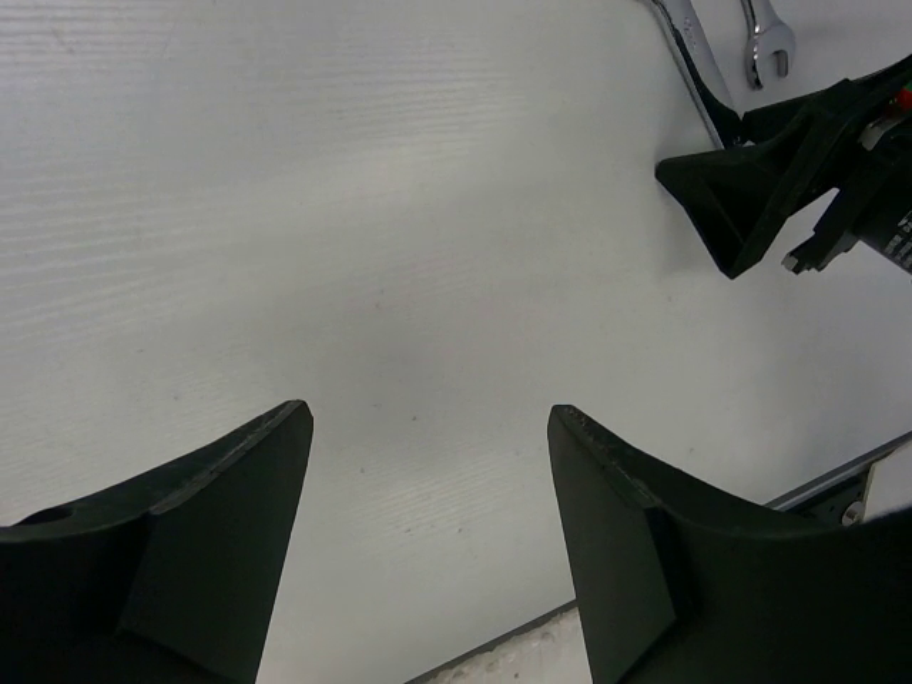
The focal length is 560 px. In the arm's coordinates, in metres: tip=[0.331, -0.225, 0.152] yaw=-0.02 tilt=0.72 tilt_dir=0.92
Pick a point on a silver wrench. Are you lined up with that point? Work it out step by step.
Silver wrench: at (686, 50)
Spot straight below the gripper: (311, 308)
Error right in the image ≈ 0.208 m
Error up in the image ≈ 0.124 m
Image right, in the arm's axes = (cos(yaw), sin(yaw)) = (cos(-0.02), sin(-0.02)) = (1.000, -0.020)
Image up, in the arm's axes = (-sin(yaw), cos(yaw)) = (0.020, 1.000)
Move = error right · image right + error up · image up = 0.208 · (1.000, -0.020) + 0.124 · (0.020, 1.000) = (0.210, 0.120) m
New position = tip + move = (0.331, -0.225) + (0.210, 0.120) = (0.541, -0.105) m
Distance to move = √(0.210² + 0.120²) = 0.242 m
Lined up (within 0.02 m)? 0.242 ≥ 0.02, so no
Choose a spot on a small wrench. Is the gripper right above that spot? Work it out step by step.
Small wrench: at (771, 39)
Spot straight below the gripper: (311, 308)
Error right in the image ≈ 0.267 m
Error up in the image ≈ 0.134 m
Image right, in the arm's axes = (cos(yaw), sin(yaw)) = (cos(-0.02), sin(-0.02)) = (1.000, -0.020)
Image up, in the arm's axes = (-sin(yaw), cos(yaw)) = (0.020, 1.000)
Move = error right · image right + error up · image up = 0.267 · (1.000, -0.020) + 0.134 · (0.020, 1.000) = (0.270, 0.129) m
New position = tip + move = (0.331, -0.225) + (0.270, 0.129) = (0.601, -0.096) m
Distance to move = √(0.270² + 0.129²) = 0.299 m
Lined up (within 0.02 m)? 0.299 ≥ 0.02, so no
